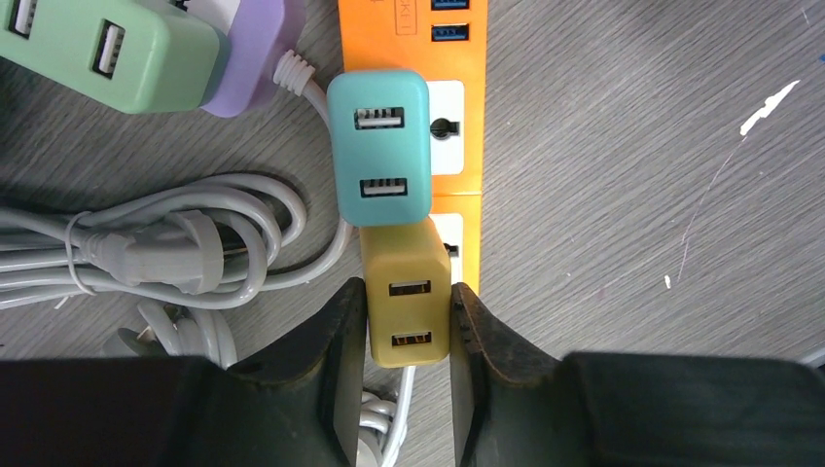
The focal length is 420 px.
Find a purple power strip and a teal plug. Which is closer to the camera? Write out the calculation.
Purple power strip: at (270, 19), depth ≈ 13.4 cm
Teal plug: at (379, 99), depth ≈ 10.2 cm
Comparison: 10.2 < 13.4
Closer to the camera: teal plug
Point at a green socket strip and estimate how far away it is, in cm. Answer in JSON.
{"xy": [127, 51], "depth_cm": 9.5}
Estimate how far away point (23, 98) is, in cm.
16.9
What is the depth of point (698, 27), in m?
0.17
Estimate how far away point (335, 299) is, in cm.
11.6
